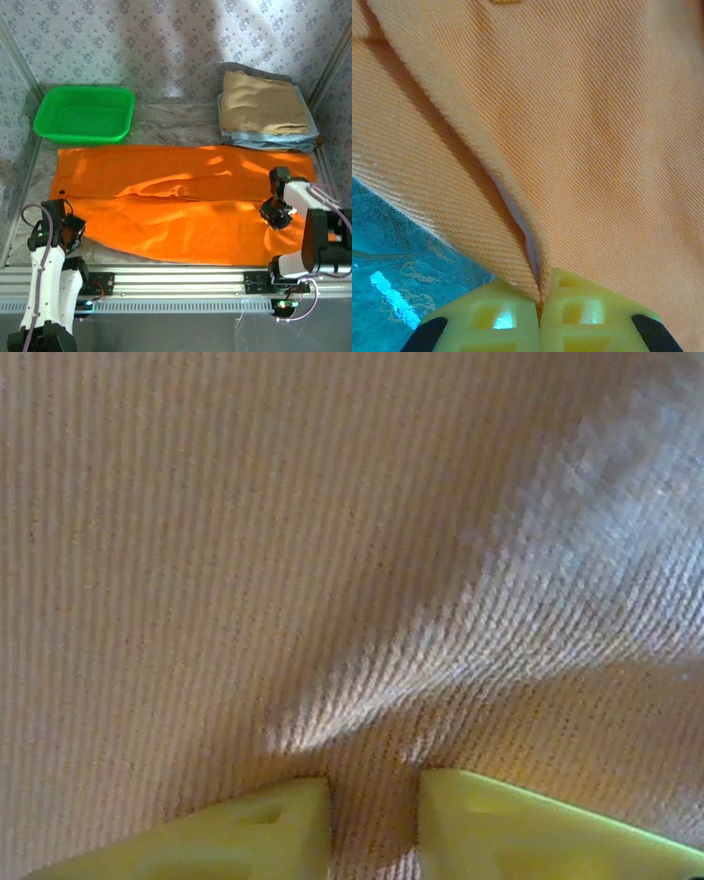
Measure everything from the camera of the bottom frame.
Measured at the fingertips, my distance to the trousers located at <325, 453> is 48 millimetres.
